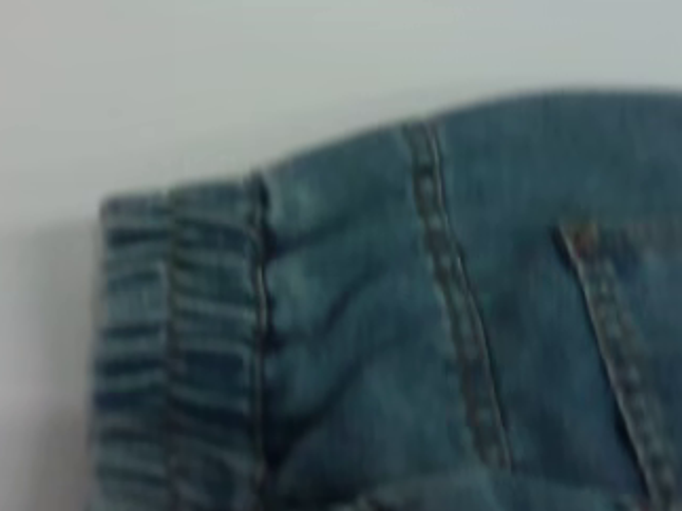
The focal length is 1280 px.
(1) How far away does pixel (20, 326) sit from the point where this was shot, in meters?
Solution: 0.298 meters
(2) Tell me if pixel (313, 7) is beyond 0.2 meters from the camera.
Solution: yes
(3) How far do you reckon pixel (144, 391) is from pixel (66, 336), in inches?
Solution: 1.1 inches
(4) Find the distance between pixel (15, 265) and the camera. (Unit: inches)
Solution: 12.1 inches
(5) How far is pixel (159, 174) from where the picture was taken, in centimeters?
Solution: 33.3 centimeters
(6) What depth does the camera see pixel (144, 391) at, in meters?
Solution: 0.285 meters
